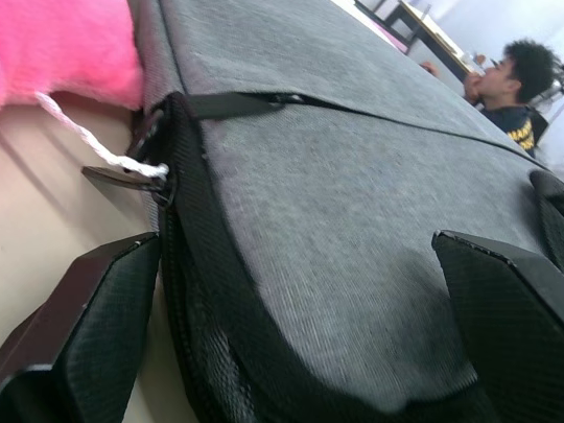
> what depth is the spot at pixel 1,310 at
8.2cm.
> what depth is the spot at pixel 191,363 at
8.8cm.
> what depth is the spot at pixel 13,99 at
10.2cm.
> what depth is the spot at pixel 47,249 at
9.8cm.
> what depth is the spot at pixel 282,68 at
14.6cm.
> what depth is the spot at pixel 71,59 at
11.3cm.
